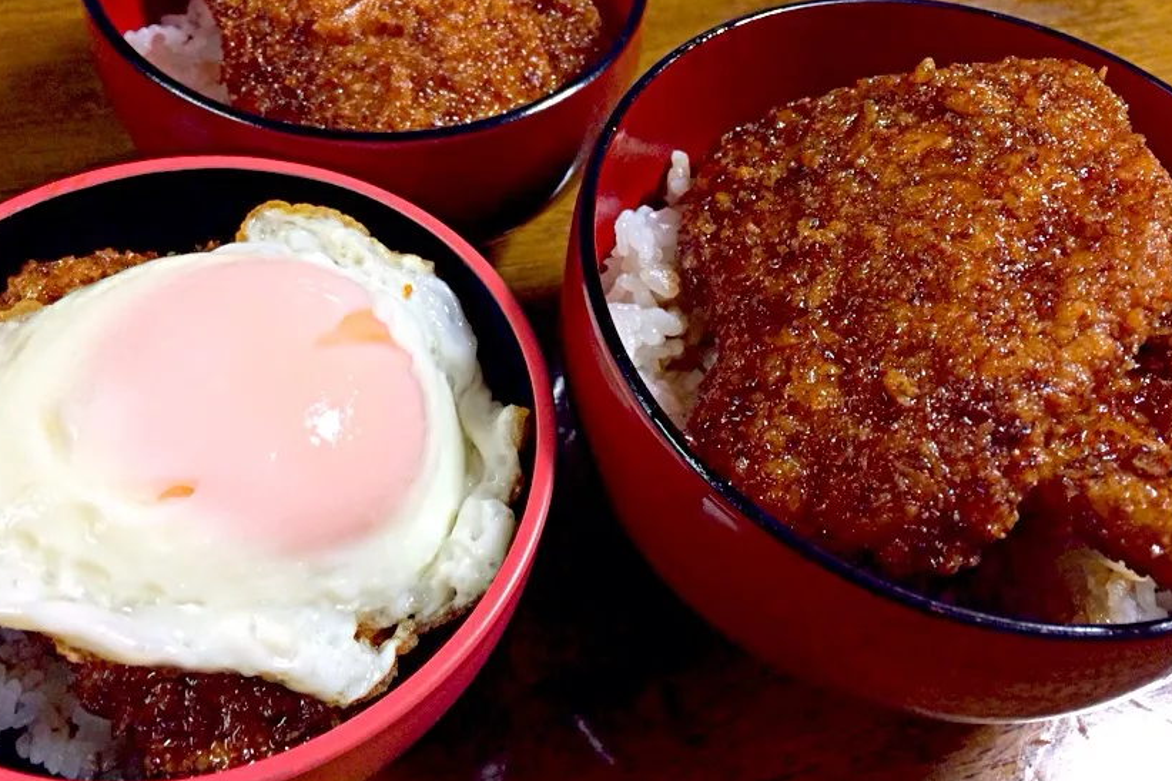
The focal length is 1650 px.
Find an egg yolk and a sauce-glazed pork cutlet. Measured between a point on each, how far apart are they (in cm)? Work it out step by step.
Egg yolk: at (258, 404), depth ≈ 25.0 cm
Sauce-glazed pork cutlet: at (920, 298), depth ≈ 25.9 cm
Offset across the image ≈ 10.3 cm
Depth offset = 25.9 - 25.0 = 0.9 cm
Straight-line distance = sqrt(offset across the image^2 + depth offset^2) = sqrt(10.3^2 + 0.9^2) = 10.3 cm
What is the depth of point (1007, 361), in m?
0.25
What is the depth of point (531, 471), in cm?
26.3
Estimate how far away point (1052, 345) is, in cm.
25.3
